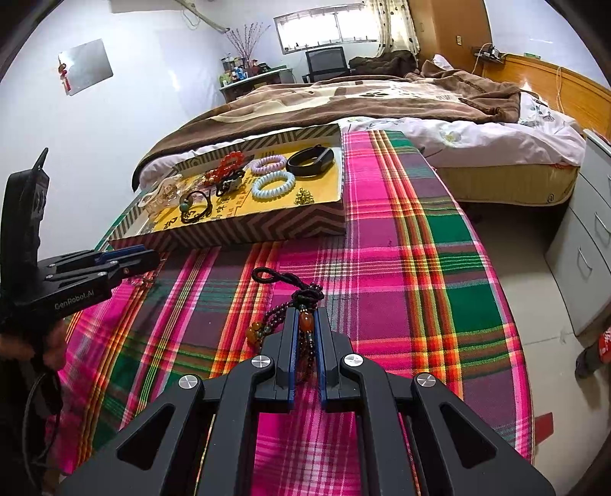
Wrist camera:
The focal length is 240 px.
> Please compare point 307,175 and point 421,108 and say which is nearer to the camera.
Point 307,175.
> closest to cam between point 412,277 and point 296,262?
Point 412,277.
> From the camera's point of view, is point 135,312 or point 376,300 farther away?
Point 135,312.
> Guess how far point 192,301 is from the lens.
18.5 cm.
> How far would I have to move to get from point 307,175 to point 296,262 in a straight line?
13.5 cm.
